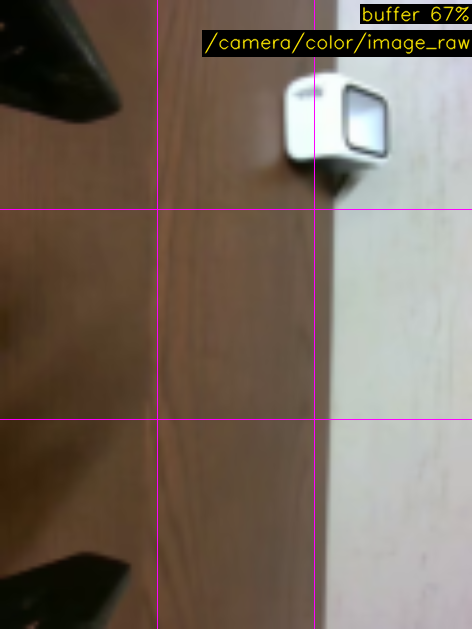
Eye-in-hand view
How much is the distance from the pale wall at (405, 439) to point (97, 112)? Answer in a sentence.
The pale wall at (405, 439) and point (97, 112) sit about 53.8 cm from each other.
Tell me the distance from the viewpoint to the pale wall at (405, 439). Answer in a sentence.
Seen from the camera, the pale wall at (405, 439) lies at a depth of 52.8 cm.
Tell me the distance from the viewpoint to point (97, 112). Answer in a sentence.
The estimated depth of point (97, 112) from the camera is 9.3 cm.
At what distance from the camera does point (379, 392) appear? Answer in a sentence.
From the look of it, point (379, 392) is 54.8 cm from the camera.
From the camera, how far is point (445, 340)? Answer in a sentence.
From where the picture was taken, point (445, 340) is about 50.9 cm away.
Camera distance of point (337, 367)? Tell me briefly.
The distance between the lens and point (337, 367) is 58.1 cm.
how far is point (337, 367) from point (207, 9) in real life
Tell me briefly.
Point (207, 9) and point (337, 367) sit about 42.8 cm from each other.
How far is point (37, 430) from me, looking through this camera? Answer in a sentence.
From where the picture was taken, point (37, 430) is about 23.8 cm away.
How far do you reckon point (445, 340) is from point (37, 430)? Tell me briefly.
The straight-line distance between point (445, 340) and point (37, 430) is 45.5 cm.
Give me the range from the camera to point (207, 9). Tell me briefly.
The image puts point (207, 9) at a depth of 37.1 cm.
